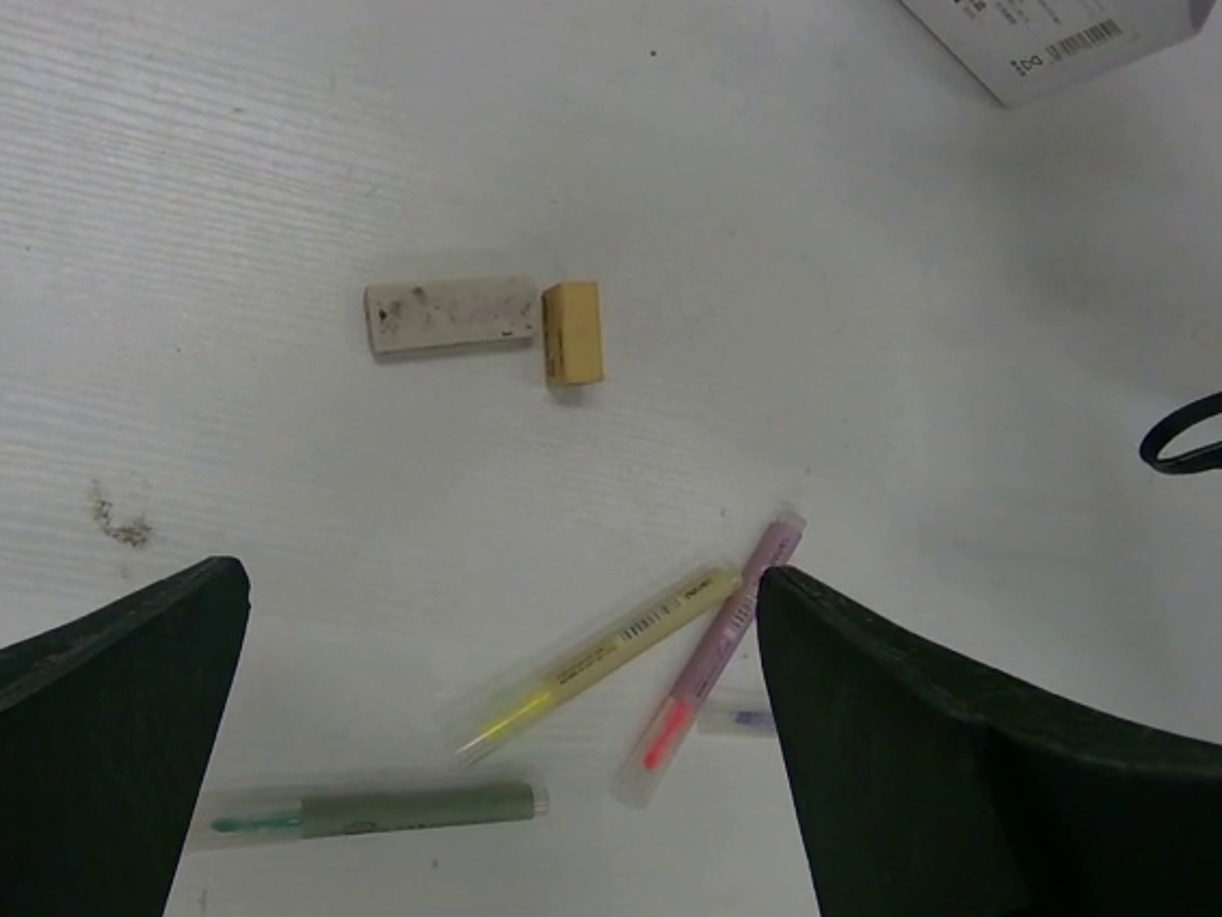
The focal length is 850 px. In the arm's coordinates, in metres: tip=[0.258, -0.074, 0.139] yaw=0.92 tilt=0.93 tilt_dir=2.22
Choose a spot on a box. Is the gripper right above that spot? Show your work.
Box: at (1039, 20)
Spot straight below the gripper: (376, 536)
Error right in the image ≈ 0.227 m
Error up in the image ≈ 0.184 m
Image right, in the arm's axes = (cos(yaw), sin(yaw)) = (cos(0.92), sin(0.92)) = (0.606, 0.796)
Image up, in the arm's axes = (-sin(yaw), cos(yaw)) = (-0.796, 0.606)
Move = error right × image right + error up × image up = 0.227 × (0.606, 0.796) + 0.184 × (-0.796, 0.606) = (-0.009, 0.292) m
New position = tip + move = (0.258, -0.074) + (-0.009, 0.292) = (0.249, 0.218) m
Length of the move = √((-0.009)² + 0.292²) = 0.292 m
Lined up (within 0.02 m)? 0.292 ≥ 0.02, so no
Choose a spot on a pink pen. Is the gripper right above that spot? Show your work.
Pink pen: at (673, 719)
Spot straight below the gripper: (376, 536)
Error right in the image ≈ 0.104 m
Error up in the image ≈ -0.066 m
Image right, in the arm's axes = (cos(yaw), sin(yaw)) = (cos(0.92), sin(0.92)) = (0.606, 0.796)
Image up, in the arm's axes = (-sin(yaw), cos(yaw)) = (-0.796, 0.606)
Move = error right × image right + error up × image up = 0.104 × (0.606, 0.796) + (-0.066) × (-0.796, 0.606) = (0.116, 0.043) m
New position = tip + move = (0.258, -0.074) + (0.116, 0.043) = (0.374, -0.031) m
Length of the move = √(0.116² + 0.043²) = 0.124 m
Lined up (within 0.02 m)? 0.124 ≥ 0.02, so no
